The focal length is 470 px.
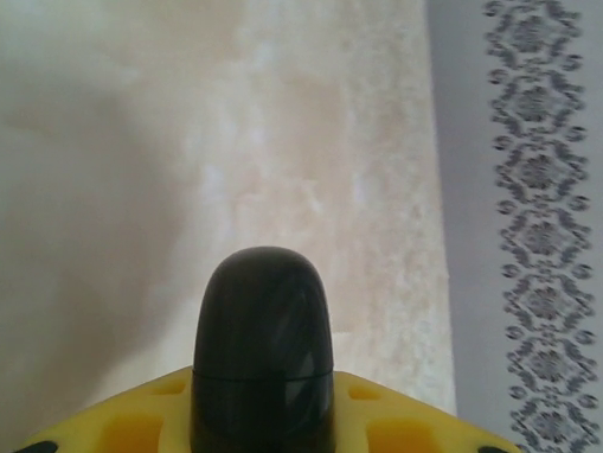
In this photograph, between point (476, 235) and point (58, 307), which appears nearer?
point (58, 307)

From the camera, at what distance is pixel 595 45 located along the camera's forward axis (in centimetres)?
39.7

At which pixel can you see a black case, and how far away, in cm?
(262,339), 6.2 cm

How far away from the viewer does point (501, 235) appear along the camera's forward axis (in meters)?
0.449

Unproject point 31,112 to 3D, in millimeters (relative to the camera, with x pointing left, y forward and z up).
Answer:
(52, 85, 22)

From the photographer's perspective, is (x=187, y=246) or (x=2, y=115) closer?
(x=2, y=115)

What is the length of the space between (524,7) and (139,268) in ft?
1.416

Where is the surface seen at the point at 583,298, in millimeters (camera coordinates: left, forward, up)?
(-246, 427, -63)

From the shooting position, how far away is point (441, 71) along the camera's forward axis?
45.1cm

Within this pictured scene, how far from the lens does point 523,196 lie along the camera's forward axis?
436 millimetres

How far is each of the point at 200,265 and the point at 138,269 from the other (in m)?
0.023

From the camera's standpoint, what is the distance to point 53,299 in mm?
87

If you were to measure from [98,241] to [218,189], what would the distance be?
45 millimetres

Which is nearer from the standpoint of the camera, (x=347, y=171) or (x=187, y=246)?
(x=187, y=246)

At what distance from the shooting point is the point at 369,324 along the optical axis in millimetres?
238

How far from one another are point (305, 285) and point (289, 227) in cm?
10.1

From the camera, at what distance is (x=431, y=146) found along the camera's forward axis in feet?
1.234

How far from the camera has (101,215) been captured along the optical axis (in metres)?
0.098
